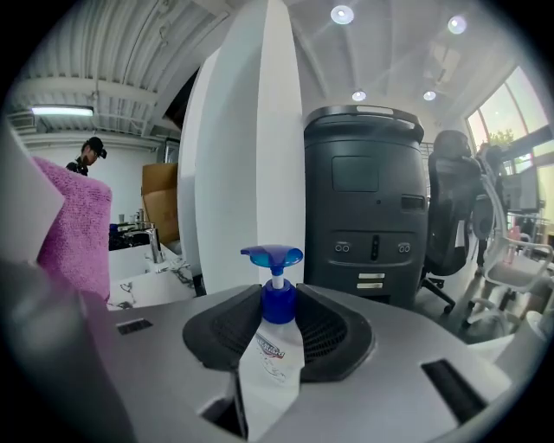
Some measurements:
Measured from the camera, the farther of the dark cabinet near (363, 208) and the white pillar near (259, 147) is the dark cabinet.
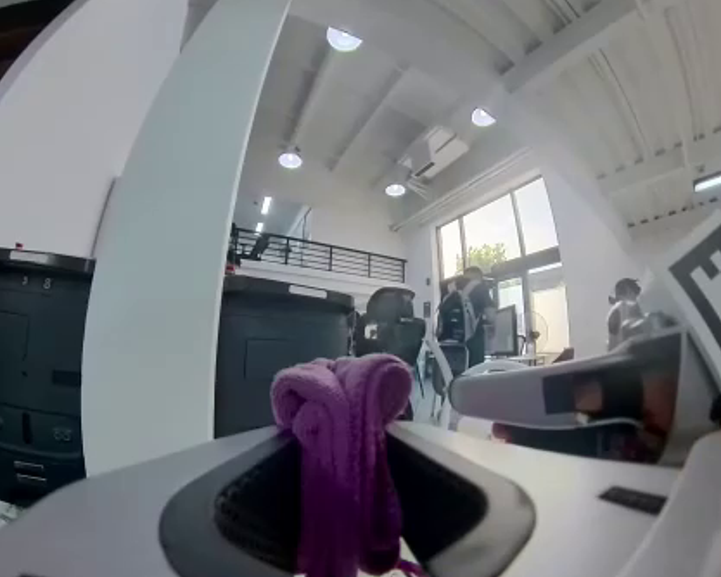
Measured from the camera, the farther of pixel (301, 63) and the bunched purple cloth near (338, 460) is pixel (301, 63).
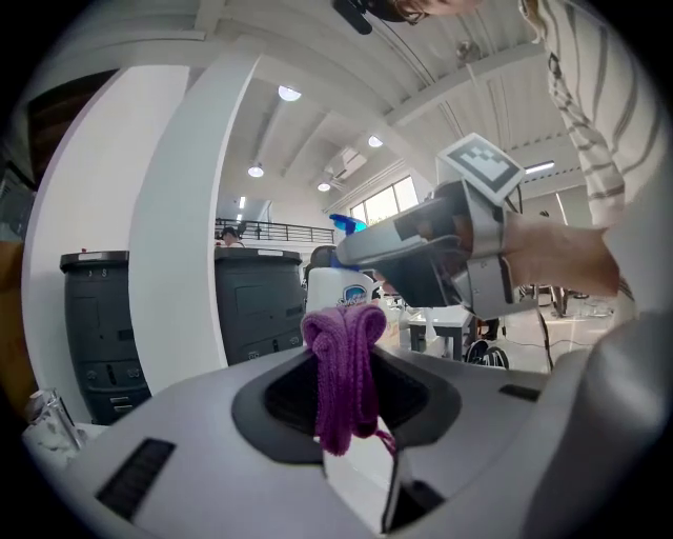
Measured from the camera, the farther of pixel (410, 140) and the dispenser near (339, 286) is pixel (410, 140).
